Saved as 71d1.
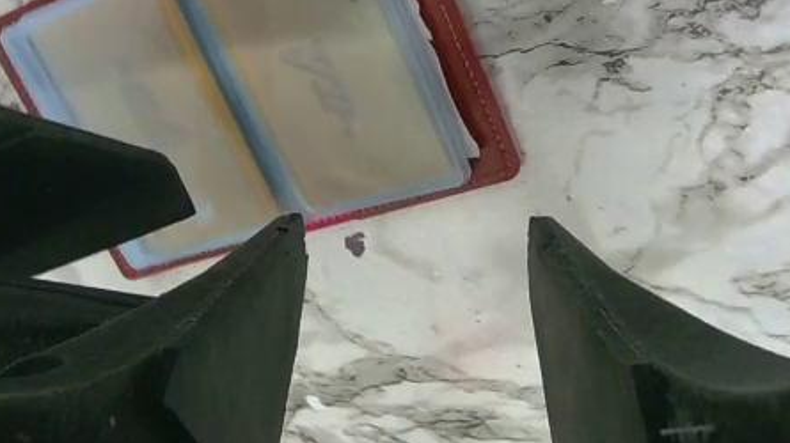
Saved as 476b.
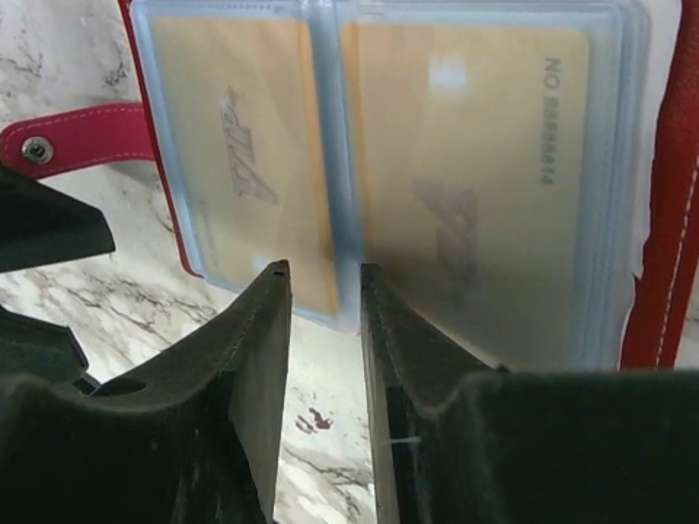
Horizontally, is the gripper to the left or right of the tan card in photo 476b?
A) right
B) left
A
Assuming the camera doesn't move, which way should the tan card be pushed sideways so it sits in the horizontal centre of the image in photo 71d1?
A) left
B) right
B
